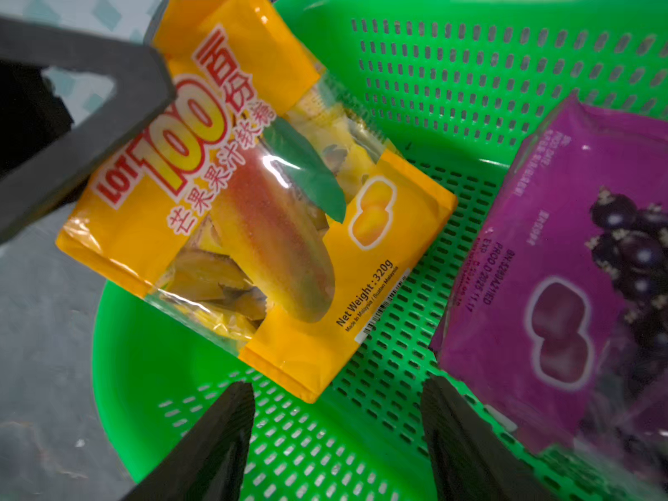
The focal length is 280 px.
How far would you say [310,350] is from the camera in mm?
143

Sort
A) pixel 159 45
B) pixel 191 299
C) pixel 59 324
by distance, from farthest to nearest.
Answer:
pixel 59 324, pixel 191 299, pixel 159 45

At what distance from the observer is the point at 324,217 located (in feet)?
0.451

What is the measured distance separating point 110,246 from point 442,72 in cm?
19.1

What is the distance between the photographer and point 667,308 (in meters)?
0.104

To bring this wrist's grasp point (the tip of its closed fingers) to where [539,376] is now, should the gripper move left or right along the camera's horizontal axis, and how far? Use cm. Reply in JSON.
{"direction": "right", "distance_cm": 8.1}

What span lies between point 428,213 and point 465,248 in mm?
62

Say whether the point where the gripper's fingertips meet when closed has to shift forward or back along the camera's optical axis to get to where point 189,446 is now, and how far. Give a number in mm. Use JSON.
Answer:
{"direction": "back", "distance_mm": 38}

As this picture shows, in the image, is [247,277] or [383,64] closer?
[247,277]

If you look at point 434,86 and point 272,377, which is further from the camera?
point 434,86

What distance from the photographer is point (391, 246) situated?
0.481 feet

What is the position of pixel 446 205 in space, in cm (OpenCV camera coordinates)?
(6.0, -2.3, 14.9)

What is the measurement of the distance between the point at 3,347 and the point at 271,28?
505mm

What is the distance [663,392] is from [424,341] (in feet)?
0.342

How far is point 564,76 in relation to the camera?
0.444ft

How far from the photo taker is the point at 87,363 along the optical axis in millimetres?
299

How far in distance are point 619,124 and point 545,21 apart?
2.11 inches

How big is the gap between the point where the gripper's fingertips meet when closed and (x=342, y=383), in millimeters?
109

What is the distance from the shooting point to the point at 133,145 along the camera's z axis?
0.357 ft

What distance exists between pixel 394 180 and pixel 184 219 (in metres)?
0.102

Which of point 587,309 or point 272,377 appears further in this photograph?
point 272,377

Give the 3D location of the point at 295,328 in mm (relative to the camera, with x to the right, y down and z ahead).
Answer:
(-19, 36, 142)

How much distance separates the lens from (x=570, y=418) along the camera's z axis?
107 mm

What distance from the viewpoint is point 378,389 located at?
0.190 metres

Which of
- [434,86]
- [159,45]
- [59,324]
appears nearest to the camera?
[159,45]

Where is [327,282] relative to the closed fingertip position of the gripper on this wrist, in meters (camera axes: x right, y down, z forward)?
(-0.005, -0.034, 0.047)

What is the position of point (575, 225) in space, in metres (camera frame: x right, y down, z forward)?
(0.104, -0.010, 0.119)
